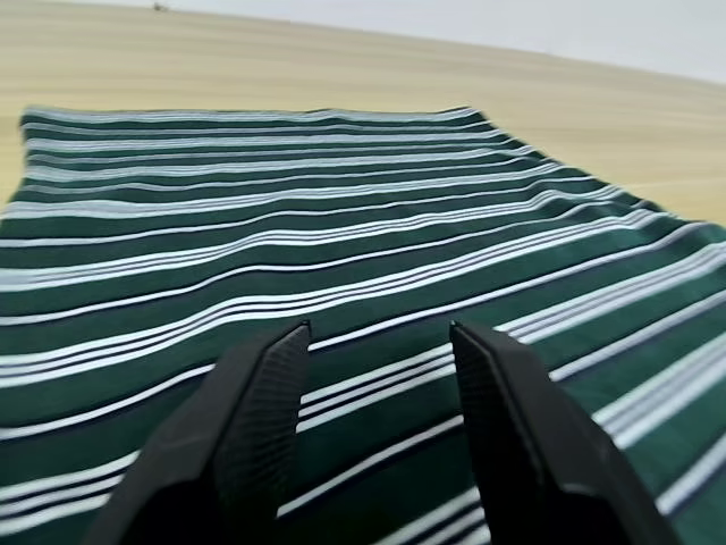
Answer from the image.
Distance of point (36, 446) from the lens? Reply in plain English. In this image, the depth of point (36, 446) is roughly 4 in.
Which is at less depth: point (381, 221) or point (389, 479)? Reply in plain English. Point (381, 221) and point (389, 479) differ in depth, and the closer of them is point (389, 479).
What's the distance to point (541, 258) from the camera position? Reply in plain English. The camera's distance to point (541, 258) comes out to 7 in.
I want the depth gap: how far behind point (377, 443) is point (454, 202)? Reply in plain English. With point (377, 443) set to zero depth, point (454, 202) sits at 4 in.
